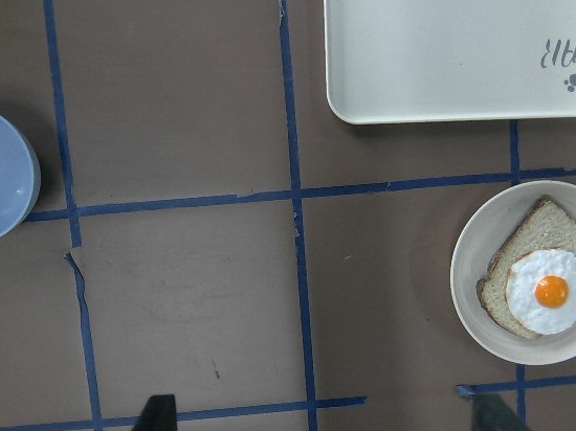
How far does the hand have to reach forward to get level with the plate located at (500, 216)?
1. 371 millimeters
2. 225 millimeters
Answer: 1
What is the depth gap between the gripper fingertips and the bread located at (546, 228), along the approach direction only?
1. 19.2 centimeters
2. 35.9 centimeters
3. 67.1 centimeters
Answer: 2
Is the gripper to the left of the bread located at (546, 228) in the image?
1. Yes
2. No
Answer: 1
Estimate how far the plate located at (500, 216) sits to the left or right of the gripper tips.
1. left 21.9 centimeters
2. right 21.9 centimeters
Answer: 2
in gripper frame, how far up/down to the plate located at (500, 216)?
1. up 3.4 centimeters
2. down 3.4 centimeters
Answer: 1
